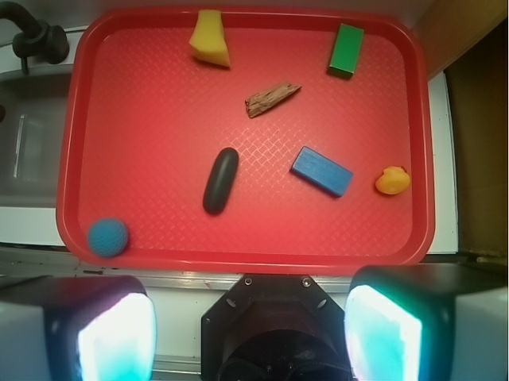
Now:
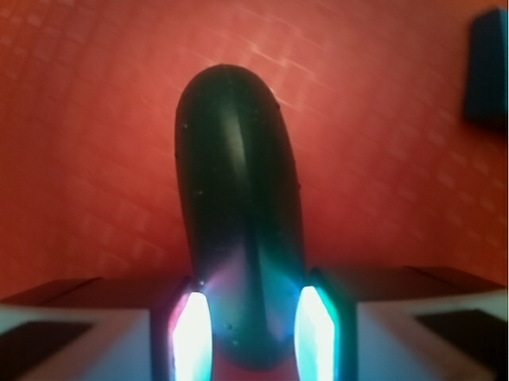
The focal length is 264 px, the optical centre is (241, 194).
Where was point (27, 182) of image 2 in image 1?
[173, 144]
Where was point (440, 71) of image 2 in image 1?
[286, 155]
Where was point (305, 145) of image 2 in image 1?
[246, 161]
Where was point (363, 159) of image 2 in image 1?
[259, 169]
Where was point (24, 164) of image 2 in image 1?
[174, 139]
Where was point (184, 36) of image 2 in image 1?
[228, 126]
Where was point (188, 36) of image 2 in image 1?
[229, 127]
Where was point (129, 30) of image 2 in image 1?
[215, 120]
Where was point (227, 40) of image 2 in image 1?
[237, 131]
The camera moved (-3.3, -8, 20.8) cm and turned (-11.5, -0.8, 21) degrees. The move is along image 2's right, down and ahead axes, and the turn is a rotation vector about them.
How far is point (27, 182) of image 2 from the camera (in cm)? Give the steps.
Same point in image 1: (173, 144)
Lens distortion: too large to triangulate
Depth: about 7.7 cm
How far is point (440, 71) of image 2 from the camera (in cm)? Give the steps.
Same point in image 1: (286, 155)
Lens distortion: too large to triangulate
Depth: about 7.1 cm
